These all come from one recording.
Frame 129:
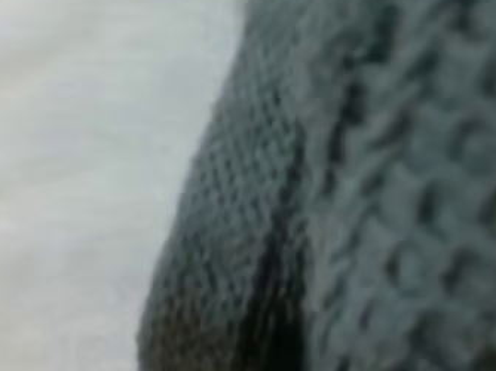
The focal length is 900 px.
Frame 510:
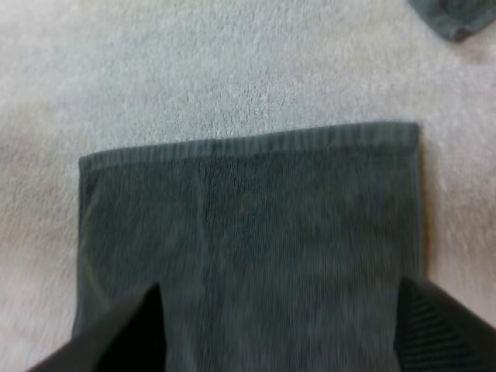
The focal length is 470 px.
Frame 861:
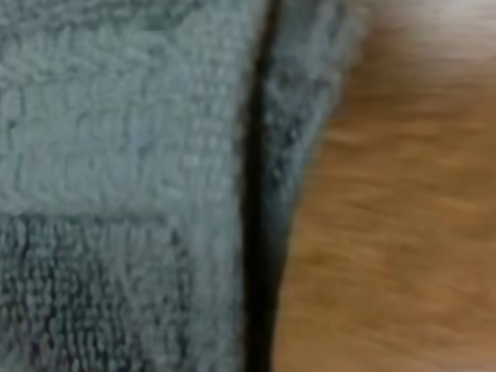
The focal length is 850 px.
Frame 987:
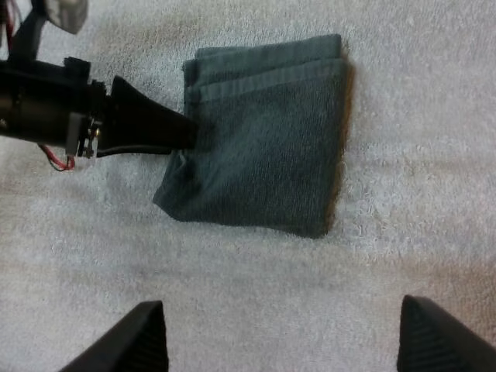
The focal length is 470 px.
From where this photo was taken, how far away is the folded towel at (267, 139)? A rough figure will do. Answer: Somewhere near 0.35 metres.
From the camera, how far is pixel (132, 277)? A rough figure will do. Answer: The camera is 0.41 metres from pixel (132, 277).
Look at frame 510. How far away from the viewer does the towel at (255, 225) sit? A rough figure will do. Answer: About 0.37 metres.
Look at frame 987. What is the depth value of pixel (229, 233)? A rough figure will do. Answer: Roughly 0.37 metres from the viewpoint.
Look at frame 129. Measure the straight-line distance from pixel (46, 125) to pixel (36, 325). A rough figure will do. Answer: Estimated: 0.08 metres.
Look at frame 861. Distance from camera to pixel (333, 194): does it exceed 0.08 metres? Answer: Yes
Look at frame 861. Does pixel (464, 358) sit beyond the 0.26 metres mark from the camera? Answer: No
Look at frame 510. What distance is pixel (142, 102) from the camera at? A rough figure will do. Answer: Looks like 0.45 metres.
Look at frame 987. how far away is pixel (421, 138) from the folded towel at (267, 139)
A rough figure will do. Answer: approx 0.11 metres
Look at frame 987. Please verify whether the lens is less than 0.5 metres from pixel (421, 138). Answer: Yes
